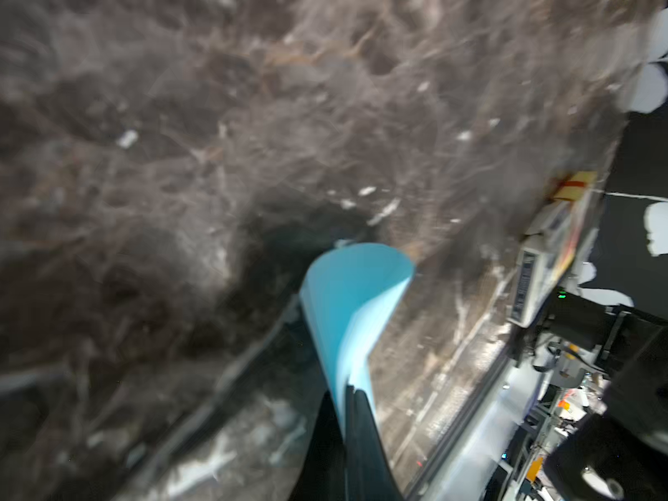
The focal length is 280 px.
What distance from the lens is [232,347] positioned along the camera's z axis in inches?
3.25

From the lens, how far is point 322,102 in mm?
76

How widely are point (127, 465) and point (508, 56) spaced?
0.20 metres

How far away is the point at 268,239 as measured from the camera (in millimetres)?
79

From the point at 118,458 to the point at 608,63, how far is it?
420 mm

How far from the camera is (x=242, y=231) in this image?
73 millimetres

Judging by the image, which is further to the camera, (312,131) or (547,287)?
(547,287)

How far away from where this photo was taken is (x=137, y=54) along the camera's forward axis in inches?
1.98

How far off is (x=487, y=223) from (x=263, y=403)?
16.0 cm

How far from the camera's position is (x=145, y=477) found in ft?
0.26

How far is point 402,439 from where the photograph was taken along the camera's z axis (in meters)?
0.20

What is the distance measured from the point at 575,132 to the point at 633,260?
0.51 m

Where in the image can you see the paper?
[355, 295]

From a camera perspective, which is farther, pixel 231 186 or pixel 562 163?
pixel 562 163

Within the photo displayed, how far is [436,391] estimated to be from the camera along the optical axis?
0.698 feet

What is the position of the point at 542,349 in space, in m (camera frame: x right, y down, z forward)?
(0.315, 0.140, 0.409)

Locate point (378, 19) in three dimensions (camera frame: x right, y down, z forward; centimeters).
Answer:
(1.3, -6.2, 7.8)

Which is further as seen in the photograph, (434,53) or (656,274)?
(656,274)
